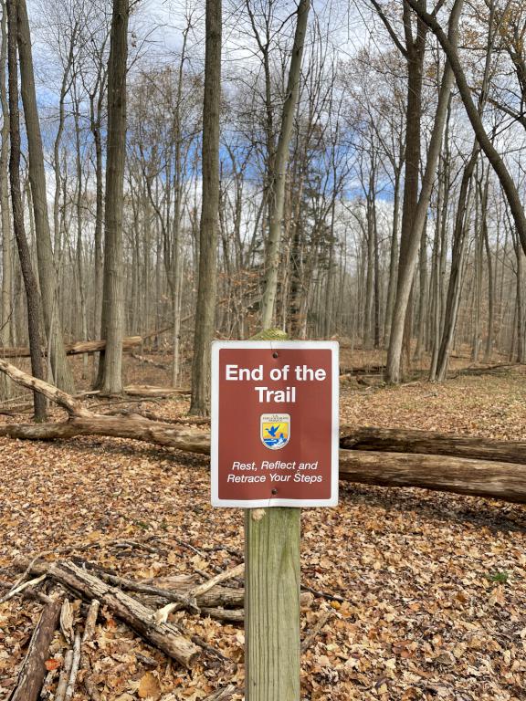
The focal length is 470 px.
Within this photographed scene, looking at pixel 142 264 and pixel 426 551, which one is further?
pixel 142 264

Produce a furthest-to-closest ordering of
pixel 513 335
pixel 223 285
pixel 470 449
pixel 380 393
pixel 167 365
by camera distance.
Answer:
pixel 513 335 > pixel 167 365 > pixel 223 285 > pixel 380 393 > pixel 470 449

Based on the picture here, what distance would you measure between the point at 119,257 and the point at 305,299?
7.49 meters

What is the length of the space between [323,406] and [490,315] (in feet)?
83.3

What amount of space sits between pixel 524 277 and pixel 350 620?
2820 centimetres

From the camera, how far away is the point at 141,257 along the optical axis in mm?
35188

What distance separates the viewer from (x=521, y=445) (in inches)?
206

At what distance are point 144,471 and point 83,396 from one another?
5511 mm

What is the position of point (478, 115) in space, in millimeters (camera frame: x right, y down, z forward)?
(3455, -3778, 7547)

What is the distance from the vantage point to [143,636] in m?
3.00

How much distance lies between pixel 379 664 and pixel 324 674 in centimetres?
38

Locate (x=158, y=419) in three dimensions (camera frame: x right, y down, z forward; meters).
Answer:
(-1.75, 1.15, 7.85)

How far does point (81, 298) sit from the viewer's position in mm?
19438

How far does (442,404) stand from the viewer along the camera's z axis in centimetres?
1041

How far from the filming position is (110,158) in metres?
11.0

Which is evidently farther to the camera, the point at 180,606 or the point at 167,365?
the point at 167,365

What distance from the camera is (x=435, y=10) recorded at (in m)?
8.52

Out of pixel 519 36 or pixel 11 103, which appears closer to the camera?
pixel 11 103

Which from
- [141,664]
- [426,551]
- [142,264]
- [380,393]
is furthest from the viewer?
[142,264]

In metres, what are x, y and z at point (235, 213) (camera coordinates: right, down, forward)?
(-1.20, -5.93, 20.28)

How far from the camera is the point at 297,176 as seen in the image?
14.8m

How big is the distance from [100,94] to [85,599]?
17228 millimetres

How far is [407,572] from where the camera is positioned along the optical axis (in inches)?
158
